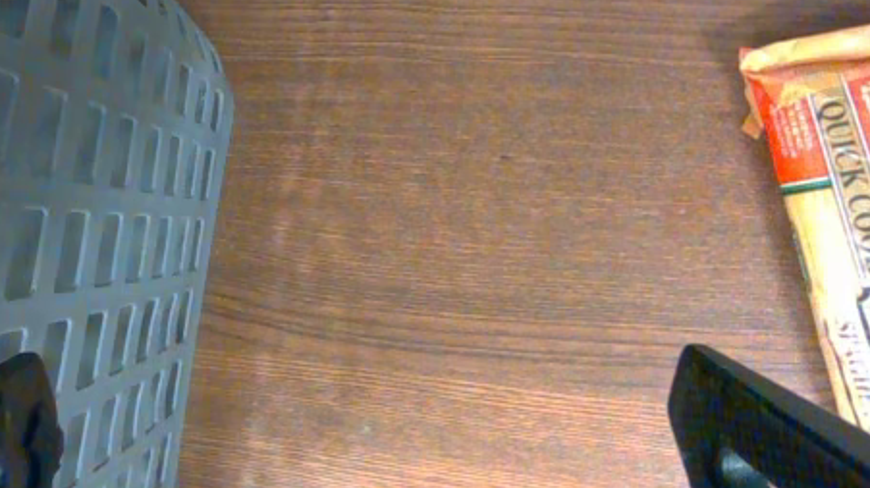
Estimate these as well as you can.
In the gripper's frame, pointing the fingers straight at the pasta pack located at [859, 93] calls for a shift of 23.2 cm right and 2.6 cm down.
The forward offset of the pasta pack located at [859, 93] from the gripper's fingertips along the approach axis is 20.6 cm.
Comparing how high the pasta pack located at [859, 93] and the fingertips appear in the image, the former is higher.
